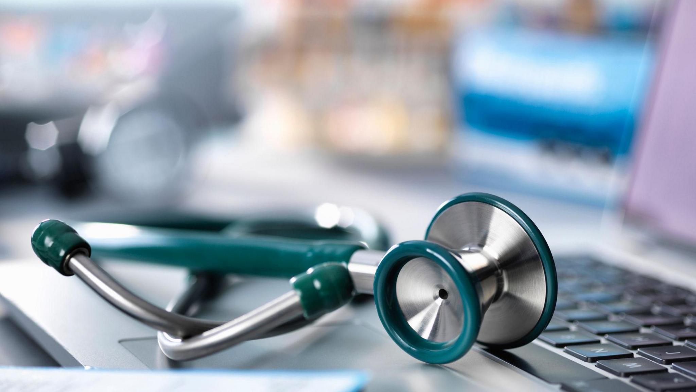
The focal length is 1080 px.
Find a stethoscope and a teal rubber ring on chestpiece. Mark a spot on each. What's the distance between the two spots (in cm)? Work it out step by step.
Stethoscope: at (403, 281), depth ≈ 33.7 cm
Teal rubber ring on chestpiece: at (537, 244), depth ≈ 33.7 cm
Offset across the image ≈ 4.3 cm
Depth offset = 33.7 - 33.7 = 0.0 cm
Distance = sqrt(offset across the image^2 + depth offset^2) = sqrt(4.3^2 + 0.0^2) = 4.3 cm
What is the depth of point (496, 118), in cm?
97.6
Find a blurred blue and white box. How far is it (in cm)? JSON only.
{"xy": [548, 109], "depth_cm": 91.9}
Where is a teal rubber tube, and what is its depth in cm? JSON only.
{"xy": [225, 253], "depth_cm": 40.2}
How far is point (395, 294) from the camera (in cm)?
34.0
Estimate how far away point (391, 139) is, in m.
1.224
